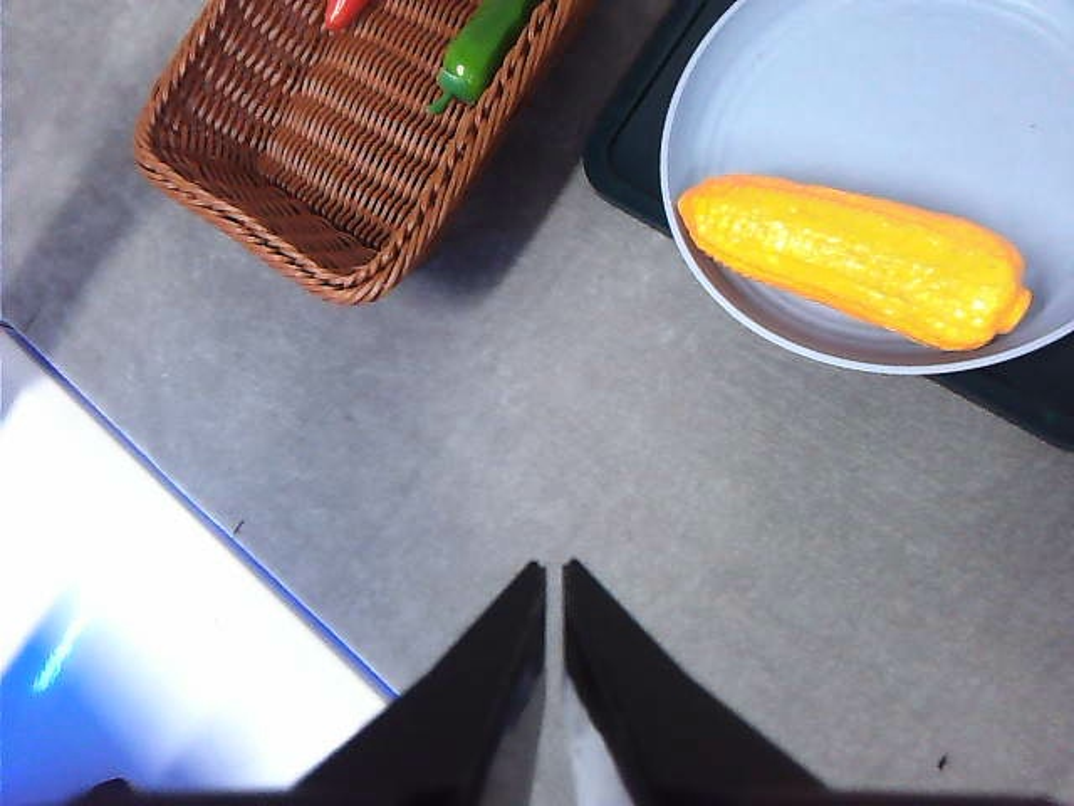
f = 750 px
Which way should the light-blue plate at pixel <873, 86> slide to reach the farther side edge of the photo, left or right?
left
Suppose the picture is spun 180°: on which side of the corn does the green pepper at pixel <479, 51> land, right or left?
right
